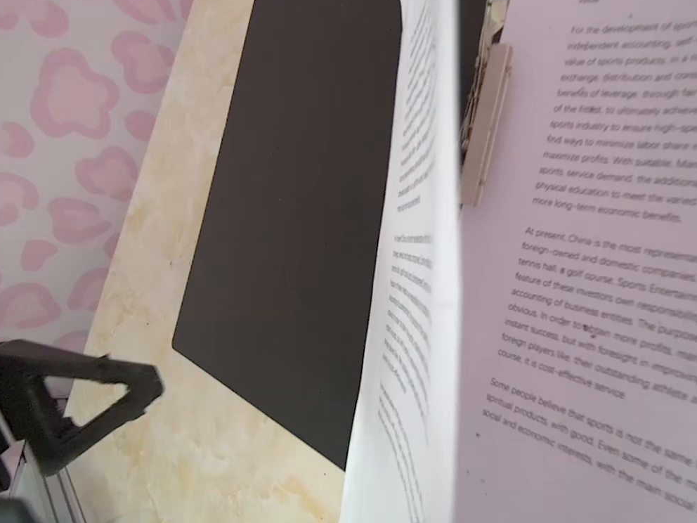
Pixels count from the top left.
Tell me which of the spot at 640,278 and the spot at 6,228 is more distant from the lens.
the spot at 6,228
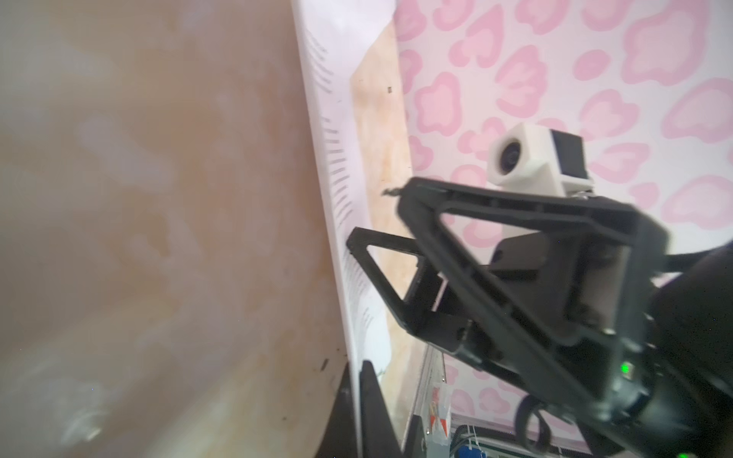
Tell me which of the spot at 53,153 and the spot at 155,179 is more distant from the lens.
the spot at 155,179
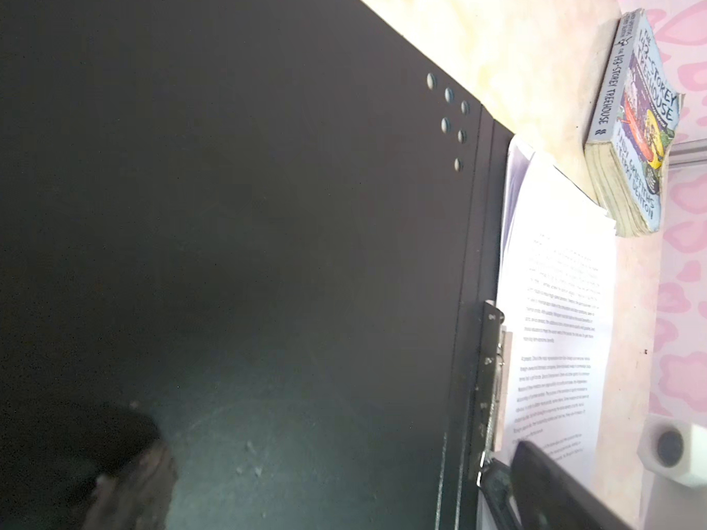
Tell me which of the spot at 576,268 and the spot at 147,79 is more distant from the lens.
the spot at 576,268
